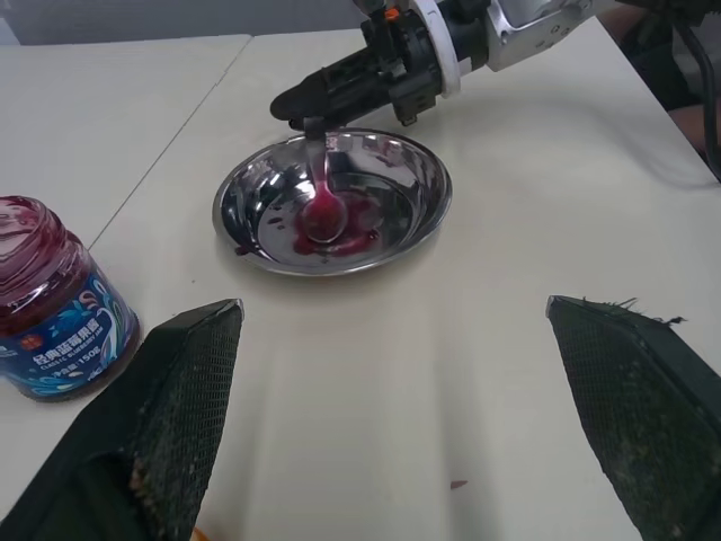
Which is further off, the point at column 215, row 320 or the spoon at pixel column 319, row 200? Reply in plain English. Probably the spoon at pixel column 319, row 200.
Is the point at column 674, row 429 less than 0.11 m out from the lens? Yes.
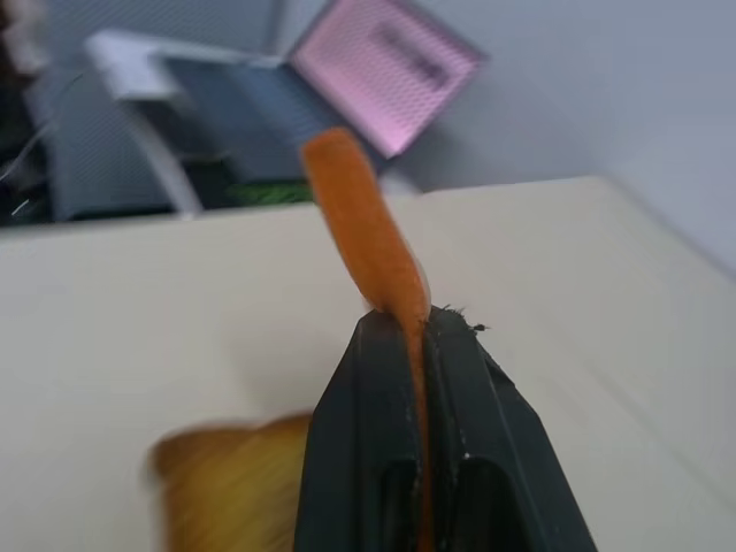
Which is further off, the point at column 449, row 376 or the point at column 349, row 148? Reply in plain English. Probably the point at column 349, row 148.
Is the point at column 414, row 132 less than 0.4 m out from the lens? No.
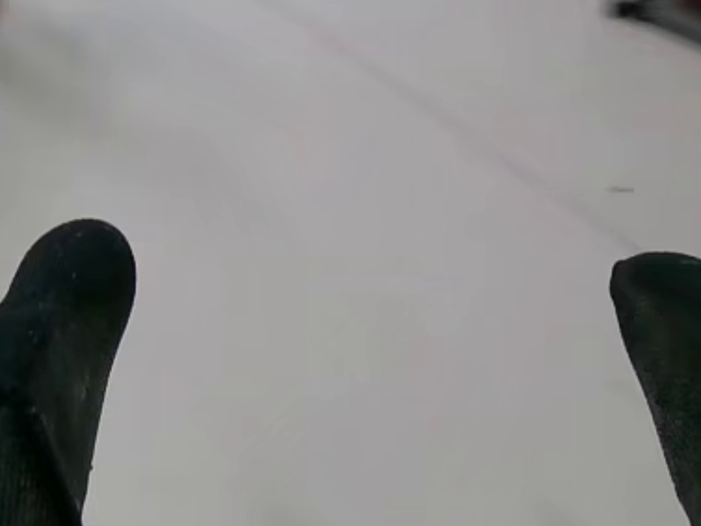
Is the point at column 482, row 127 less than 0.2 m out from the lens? No.
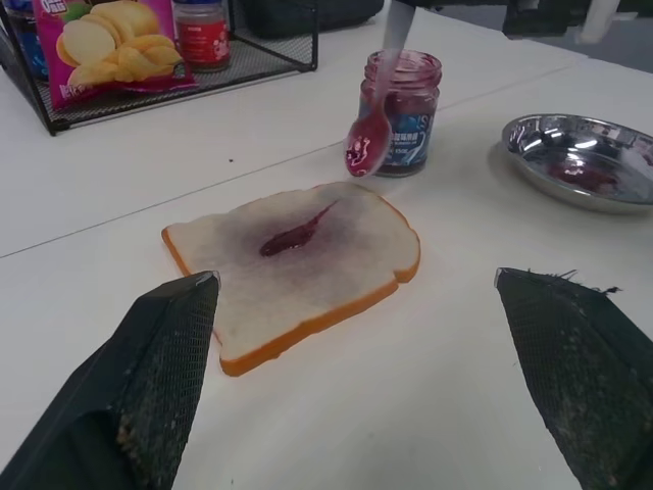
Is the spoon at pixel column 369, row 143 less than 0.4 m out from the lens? Yes.
